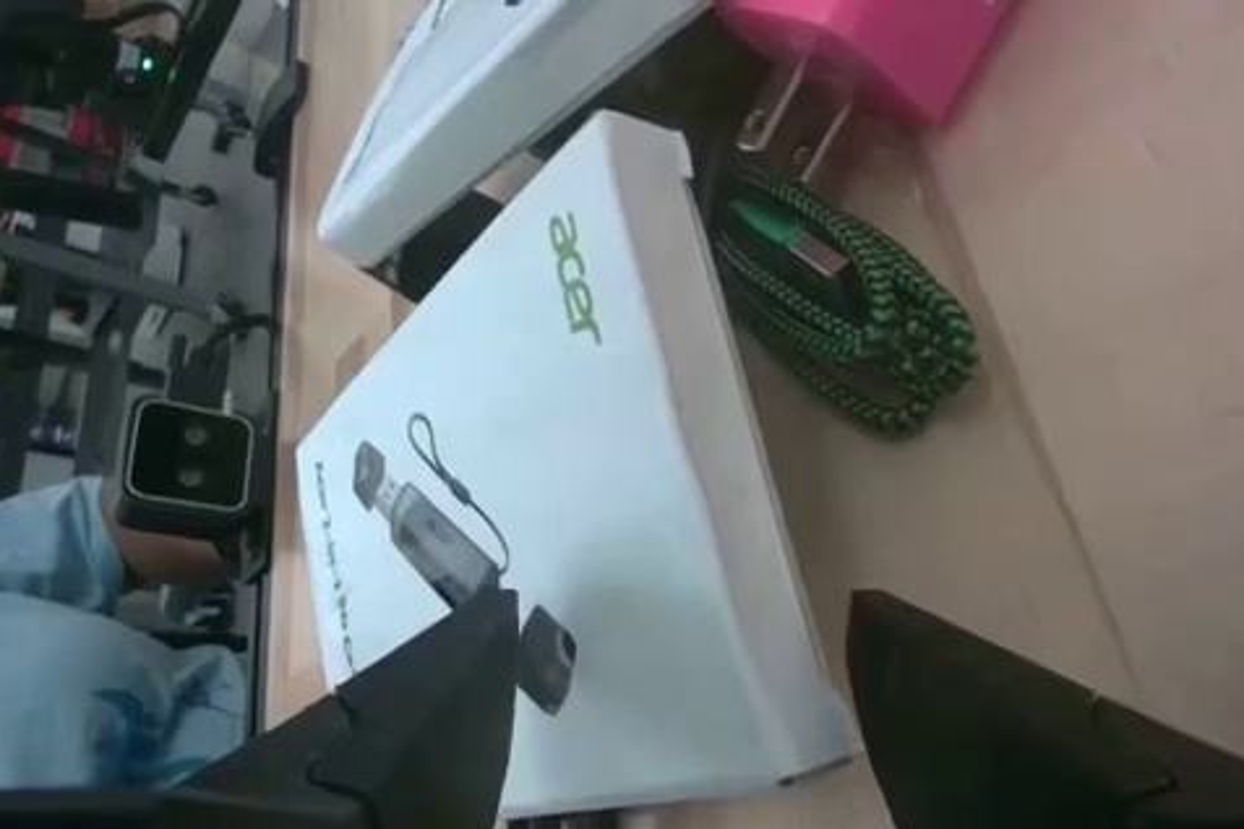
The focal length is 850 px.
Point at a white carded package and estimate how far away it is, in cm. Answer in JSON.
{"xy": [554, 389], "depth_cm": 11.3}
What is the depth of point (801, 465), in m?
0.15
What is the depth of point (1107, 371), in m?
0.11
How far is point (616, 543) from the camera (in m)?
0.10
